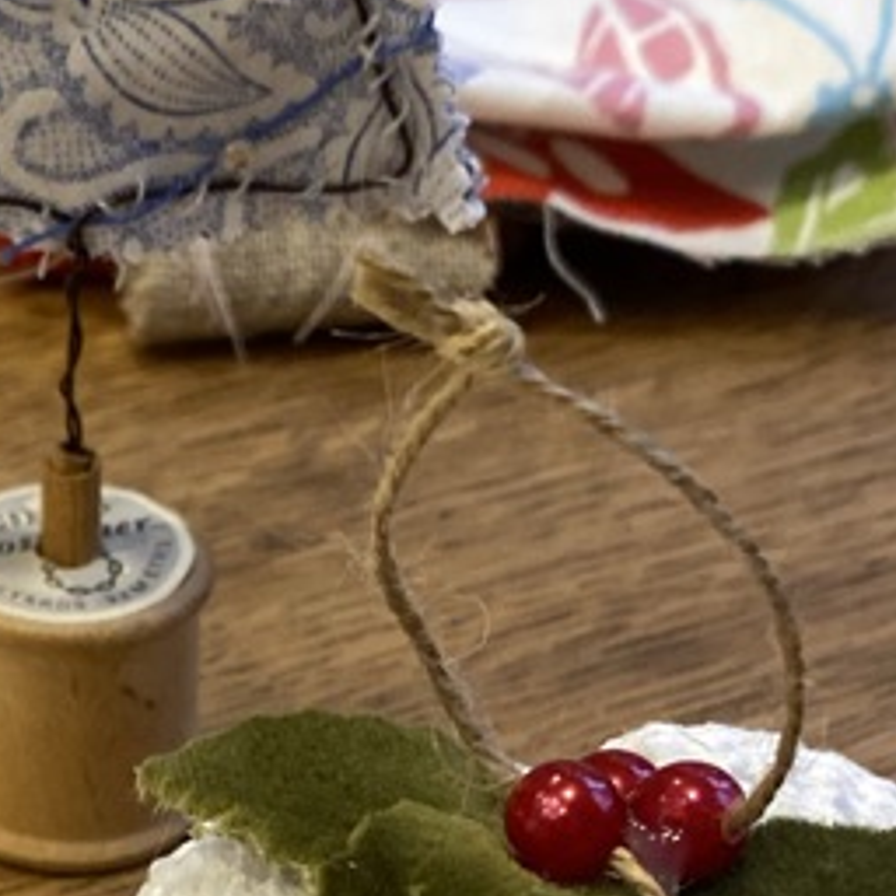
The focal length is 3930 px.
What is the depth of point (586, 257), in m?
0.573
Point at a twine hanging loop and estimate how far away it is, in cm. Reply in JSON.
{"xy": [425, 418], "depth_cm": 35.8}
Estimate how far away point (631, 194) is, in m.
0.557
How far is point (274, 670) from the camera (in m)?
0.492
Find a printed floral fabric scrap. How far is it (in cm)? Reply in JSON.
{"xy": [715, 15], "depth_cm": 55.5}
